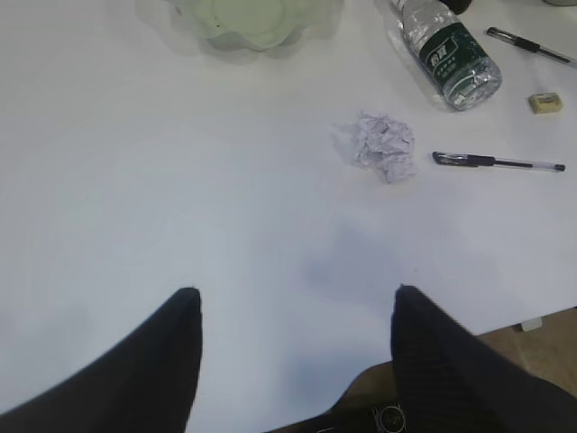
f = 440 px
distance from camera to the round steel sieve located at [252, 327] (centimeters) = Not in this picture
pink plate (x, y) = No pink plate visible
